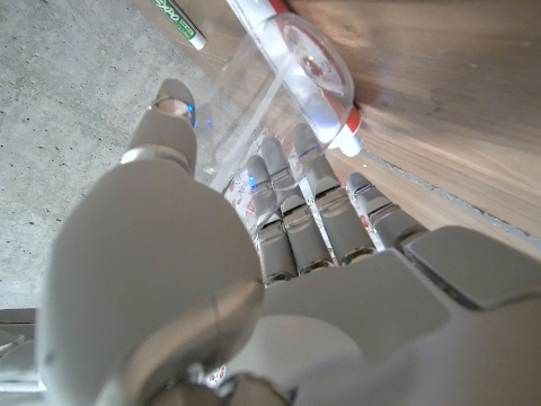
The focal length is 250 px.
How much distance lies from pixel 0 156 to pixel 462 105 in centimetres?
85.1

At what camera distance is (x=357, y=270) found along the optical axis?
0.068 meters

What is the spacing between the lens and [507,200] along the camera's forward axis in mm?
160

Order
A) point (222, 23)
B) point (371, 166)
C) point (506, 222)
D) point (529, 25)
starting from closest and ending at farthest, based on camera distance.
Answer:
point (529, 25)
point (506, 222)
point (222, 23)
point (371, 166)

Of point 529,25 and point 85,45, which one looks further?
point 85,45

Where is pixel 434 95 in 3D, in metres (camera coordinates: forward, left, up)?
(0.127, -0.083, 0.050)

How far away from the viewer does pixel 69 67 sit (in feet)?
1.894

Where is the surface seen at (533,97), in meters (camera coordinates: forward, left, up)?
(0.091, -0.095, 0.035)

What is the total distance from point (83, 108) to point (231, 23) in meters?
0.575

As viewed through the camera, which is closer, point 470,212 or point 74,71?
point 470,212

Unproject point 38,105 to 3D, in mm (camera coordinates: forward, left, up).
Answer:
(579, 524, 203)

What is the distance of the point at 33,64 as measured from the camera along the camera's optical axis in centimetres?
54.6

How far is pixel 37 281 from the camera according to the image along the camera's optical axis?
2.474ft

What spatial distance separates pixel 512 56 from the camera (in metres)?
0.084

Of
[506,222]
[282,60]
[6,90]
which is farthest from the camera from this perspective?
[6,90]

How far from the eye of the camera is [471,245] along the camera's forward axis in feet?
0.219

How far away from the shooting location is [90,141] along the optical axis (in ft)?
2.173

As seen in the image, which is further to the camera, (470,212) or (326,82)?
(470,212)

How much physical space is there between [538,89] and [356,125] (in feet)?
0.371

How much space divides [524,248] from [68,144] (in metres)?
0.858

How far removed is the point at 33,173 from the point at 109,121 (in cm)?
21.5

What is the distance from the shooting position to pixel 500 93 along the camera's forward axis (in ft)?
0.324

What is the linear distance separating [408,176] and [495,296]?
0.725 ft
